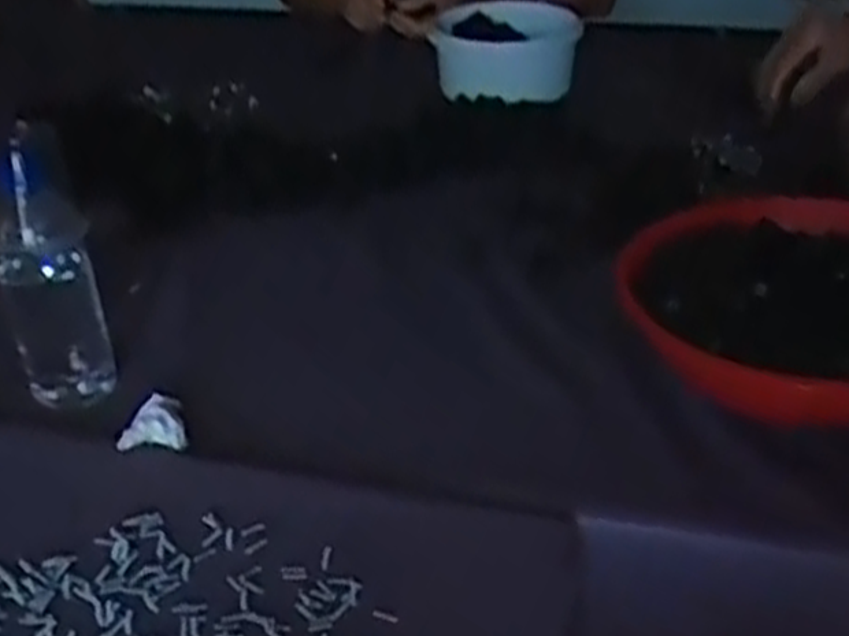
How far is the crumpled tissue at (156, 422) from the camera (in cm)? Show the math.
Edges: (116, 444), (188, 444)
Actual size ≈ 4.5 cm
Apparent size = 188 - 116 = 72 px
Focal length ≈ 1090 px
Distance = focal length · actual size / apparent size = 1090 · 4.5 / 72 = 68.1 cm
